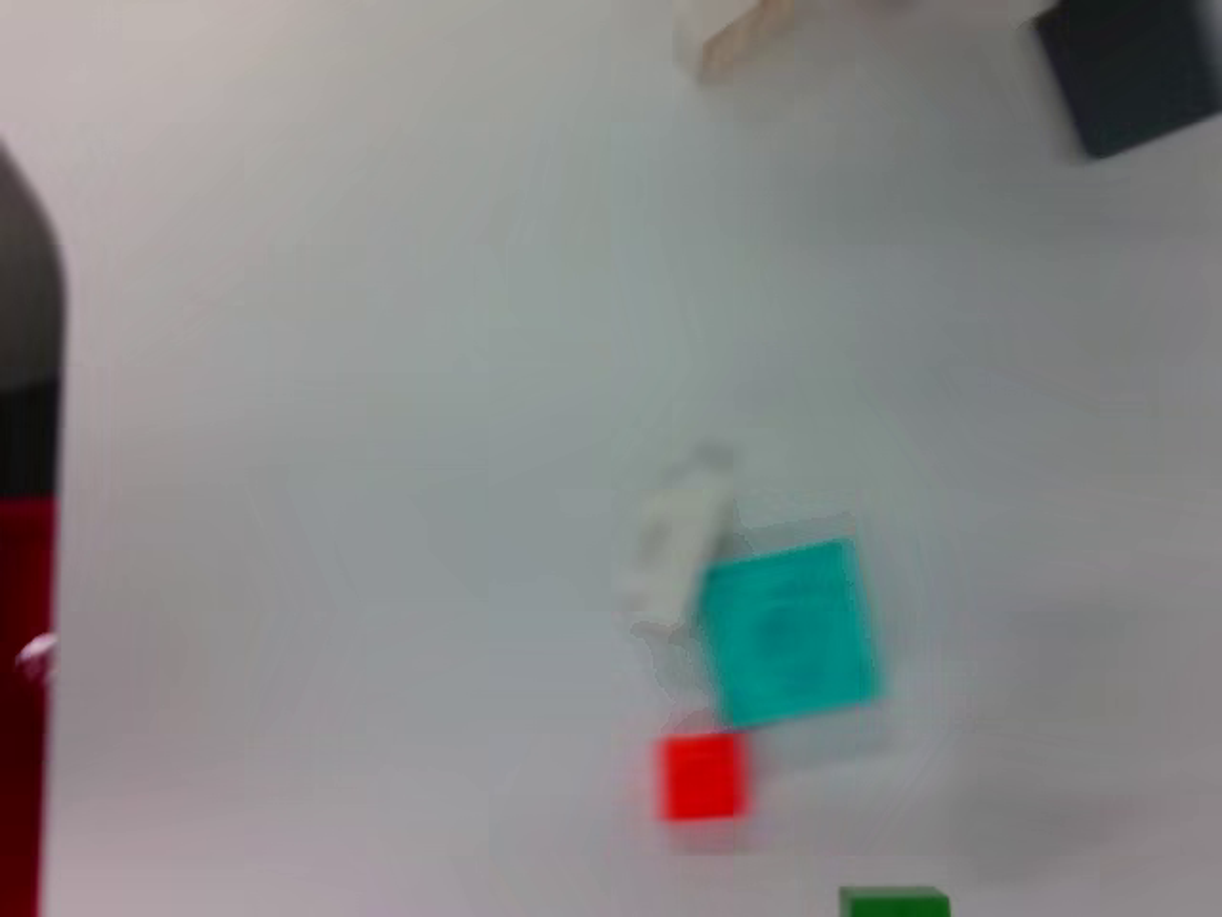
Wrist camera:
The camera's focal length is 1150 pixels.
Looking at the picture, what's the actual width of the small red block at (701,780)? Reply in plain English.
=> Something like 18 millimeters.
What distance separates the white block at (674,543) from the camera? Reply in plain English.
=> 233 millimeters, roughly.
